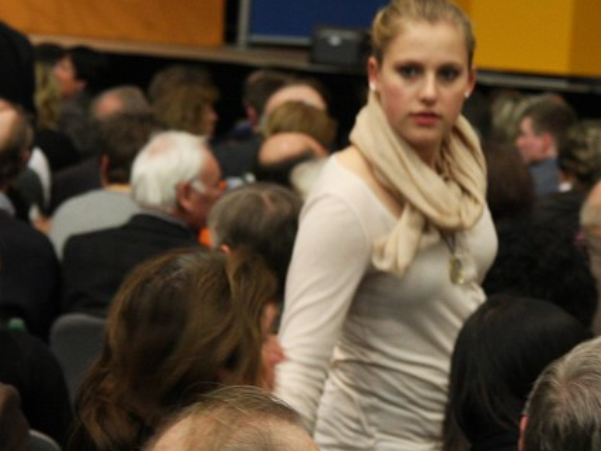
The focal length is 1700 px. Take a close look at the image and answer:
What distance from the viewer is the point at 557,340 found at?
2993 mm

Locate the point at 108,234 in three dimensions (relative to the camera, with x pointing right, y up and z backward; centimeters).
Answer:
(-58, -3, -515)

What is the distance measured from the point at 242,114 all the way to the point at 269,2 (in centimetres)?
188

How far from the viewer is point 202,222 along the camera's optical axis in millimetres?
5460

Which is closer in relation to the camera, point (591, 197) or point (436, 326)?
point (436, 326)

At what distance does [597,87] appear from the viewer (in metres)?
12.3

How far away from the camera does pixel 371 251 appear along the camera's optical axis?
3097 mm

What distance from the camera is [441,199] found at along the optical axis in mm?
3159

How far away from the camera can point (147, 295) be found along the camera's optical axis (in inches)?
109

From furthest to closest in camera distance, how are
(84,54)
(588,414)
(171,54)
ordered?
1. (171,54)
2. (84,54)
3. (588,414)

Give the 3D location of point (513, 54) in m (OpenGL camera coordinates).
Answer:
(1.53, 1.23, -12.15)

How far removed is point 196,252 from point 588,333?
896 millimetres

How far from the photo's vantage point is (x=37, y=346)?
13.2 ft

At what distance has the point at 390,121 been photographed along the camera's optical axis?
3200 mm

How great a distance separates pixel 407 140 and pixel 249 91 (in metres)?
5.50

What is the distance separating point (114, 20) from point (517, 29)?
378 cm

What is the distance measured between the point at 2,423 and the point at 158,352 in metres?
0.64

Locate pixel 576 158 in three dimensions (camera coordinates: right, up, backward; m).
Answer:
(1.12, 0.27, -6.85)

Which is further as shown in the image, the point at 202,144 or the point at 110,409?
the point at 202,144

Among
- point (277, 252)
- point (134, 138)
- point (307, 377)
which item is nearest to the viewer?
point (307, 377)

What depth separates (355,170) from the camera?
10.4 ft

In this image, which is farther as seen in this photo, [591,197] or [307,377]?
[591,197]

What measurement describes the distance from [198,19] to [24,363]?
10.5 metres
